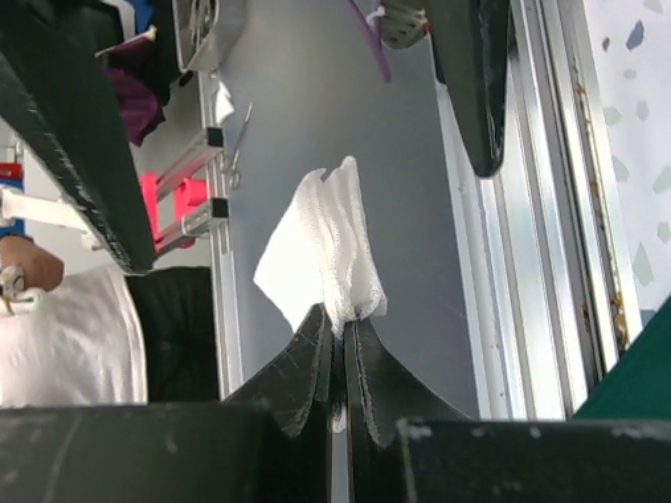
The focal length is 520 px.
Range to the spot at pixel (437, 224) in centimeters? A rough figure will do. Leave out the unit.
43

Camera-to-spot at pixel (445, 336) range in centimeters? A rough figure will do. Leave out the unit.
42

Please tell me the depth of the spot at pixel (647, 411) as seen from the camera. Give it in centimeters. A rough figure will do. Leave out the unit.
29

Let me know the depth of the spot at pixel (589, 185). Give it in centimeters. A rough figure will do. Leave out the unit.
32

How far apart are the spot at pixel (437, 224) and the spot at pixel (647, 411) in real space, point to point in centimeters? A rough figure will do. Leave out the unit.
20

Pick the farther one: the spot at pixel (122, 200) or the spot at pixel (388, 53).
spot at pixel (388, 53)

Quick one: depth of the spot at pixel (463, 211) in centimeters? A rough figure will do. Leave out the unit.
40

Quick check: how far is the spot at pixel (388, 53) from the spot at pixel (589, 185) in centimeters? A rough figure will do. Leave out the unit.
24

